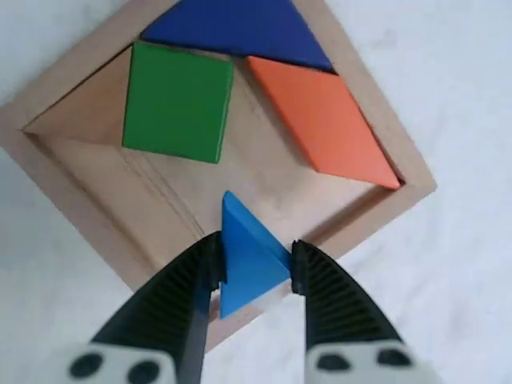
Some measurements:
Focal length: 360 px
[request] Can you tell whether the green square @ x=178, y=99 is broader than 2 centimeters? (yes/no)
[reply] Yes
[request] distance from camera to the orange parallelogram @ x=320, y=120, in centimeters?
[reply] 13.1 centimeters
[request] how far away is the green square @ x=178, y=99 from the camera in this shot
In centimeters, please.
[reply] 12.1 centimeters
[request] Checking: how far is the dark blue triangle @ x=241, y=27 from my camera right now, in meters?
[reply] 0.120 meters
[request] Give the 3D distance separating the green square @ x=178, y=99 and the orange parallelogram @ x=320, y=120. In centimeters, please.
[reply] 5.0 centimeters
